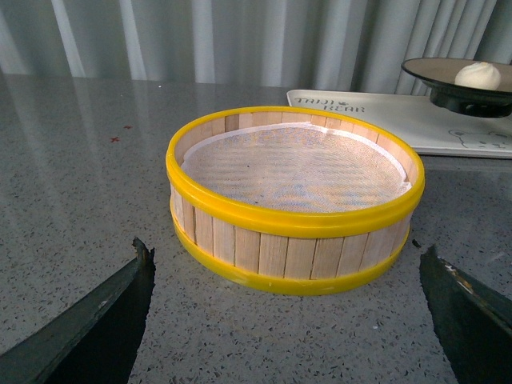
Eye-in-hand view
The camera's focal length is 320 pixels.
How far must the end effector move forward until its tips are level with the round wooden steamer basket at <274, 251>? 8.1 centimetres
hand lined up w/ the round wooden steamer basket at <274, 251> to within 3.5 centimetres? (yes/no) No
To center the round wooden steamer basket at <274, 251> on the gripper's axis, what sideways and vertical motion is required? Right by 0.3 centimetres, down by 6.2 centimetres
